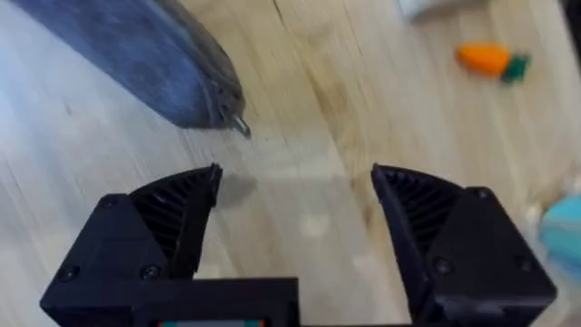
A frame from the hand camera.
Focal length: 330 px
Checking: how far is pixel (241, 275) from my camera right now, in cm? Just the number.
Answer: 32.0
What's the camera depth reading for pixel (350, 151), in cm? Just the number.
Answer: 34.3
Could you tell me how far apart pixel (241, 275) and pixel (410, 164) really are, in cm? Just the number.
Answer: 20.8
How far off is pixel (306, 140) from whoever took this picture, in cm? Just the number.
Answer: 33.4
